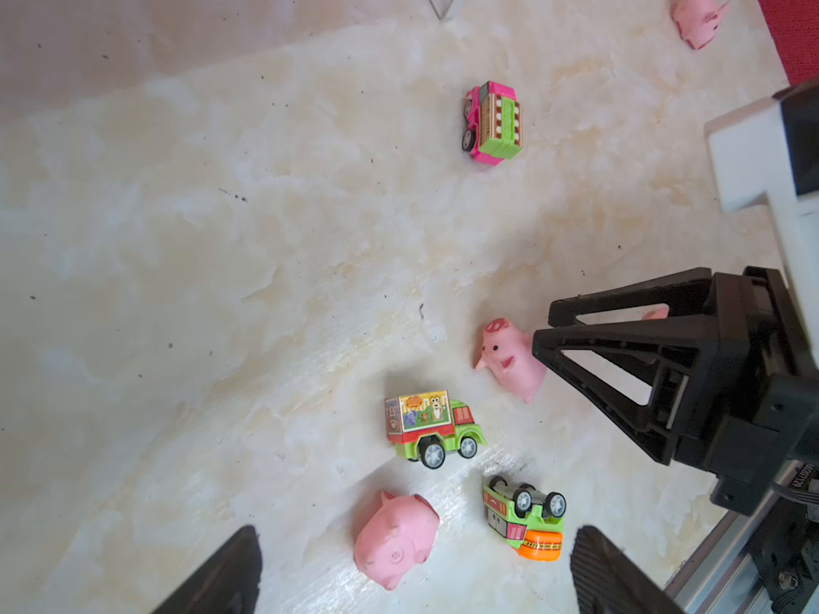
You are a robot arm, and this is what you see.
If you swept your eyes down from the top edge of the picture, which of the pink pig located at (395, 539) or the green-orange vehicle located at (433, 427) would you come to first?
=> the green-orange vehicle
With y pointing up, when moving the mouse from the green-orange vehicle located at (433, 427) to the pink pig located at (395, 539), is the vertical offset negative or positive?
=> negative
